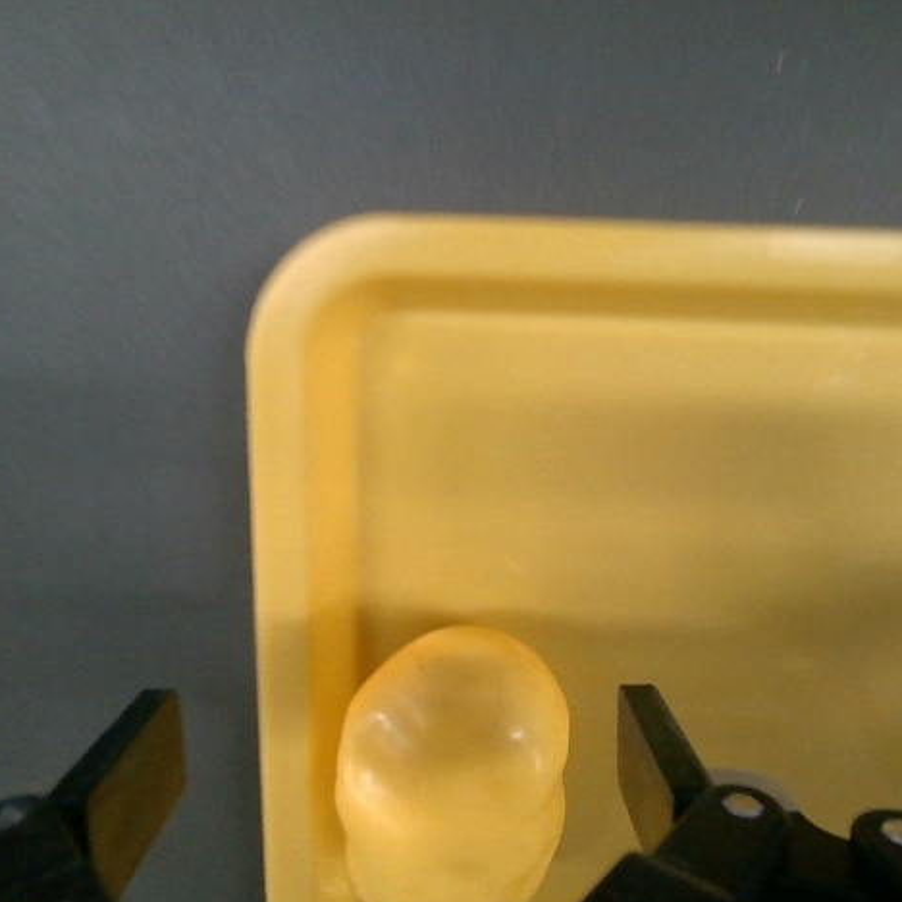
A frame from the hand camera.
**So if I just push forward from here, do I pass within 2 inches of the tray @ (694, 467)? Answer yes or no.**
No.

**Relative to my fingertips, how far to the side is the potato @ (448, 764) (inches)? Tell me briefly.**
0.4 inches to the right, more or less.

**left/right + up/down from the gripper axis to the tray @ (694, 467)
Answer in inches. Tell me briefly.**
Shift 3.3 inches to the right and 2.1 inches up.

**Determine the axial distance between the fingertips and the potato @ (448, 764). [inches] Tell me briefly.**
Roughly 0.9 inches ahead of the tips.

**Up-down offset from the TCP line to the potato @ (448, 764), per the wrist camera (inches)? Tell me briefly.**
Nudge it 0.7 inches down.

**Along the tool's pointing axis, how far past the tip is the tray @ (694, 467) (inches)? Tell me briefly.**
The tray @ (694, 467) is 2.5 inches ahead.

